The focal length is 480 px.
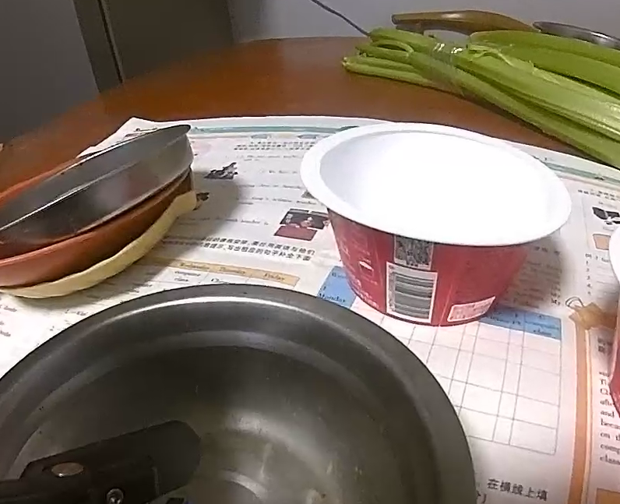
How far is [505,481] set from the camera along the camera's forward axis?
0.423ft

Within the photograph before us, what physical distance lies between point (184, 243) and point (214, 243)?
18 mm

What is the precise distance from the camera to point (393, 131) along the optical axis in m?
0.23

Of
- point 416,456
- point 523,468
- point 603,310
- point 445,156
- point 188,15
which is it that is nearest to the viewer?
point 416,456

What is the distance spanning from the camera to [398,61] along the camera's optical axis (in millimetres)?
487

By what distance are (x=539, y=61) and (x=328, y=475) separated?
399 mm

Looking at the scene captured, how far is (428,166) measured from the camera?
0.735 feet

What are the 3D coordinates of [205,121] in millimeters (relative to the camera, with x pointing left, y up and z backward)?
(95, 125, -429)

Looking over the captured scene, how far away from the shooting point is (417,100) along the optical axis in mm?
429

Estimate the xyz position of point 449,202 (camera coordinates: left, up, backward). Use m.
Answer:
(-0.065, 0.026, -0.221)

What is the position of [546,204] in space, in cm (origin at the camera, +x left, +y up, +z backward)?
(-9.3, 2.4, -17.5)

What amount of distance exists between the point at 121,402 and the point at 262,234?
126 millimetres

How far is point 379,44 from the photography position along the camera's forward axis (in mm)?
502

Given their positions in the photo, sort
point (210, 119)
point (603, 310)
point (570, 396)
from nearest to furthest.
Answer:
point (570, 396), point (603, 310), point (210, 119)

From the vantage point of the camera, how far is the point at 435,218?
22.4 cm

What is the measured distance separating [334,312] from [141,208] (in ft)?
0.41

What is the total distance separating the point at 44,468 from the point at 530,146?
35.8cm

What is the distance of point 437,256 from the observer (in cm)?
15.7

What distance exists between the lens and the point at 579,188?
0.28 meters

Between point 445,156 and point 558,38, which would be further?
point 558,38

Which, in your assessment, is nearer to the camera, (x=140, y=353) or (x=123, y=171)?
(x=140, y=353)

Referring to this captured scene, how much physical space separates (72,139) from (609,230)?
501mm

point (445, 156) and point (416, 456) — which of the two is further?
point (445, 156)
